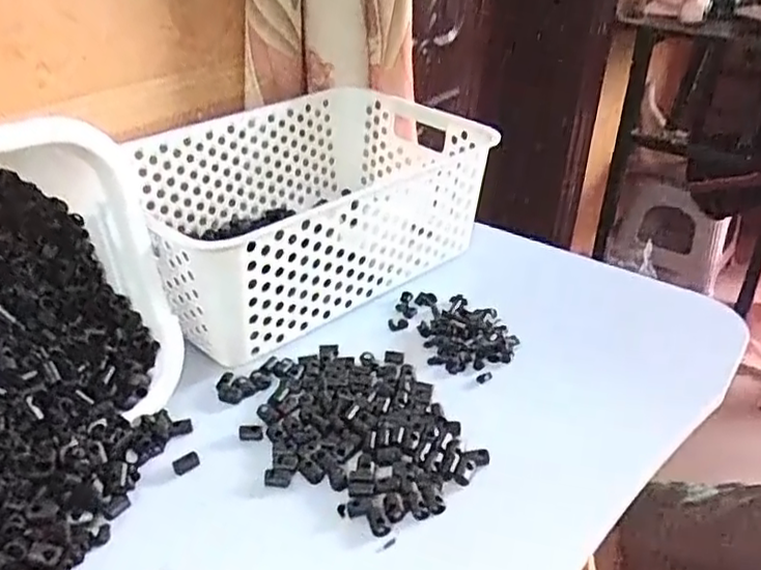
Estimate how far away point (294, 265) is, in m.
0.54
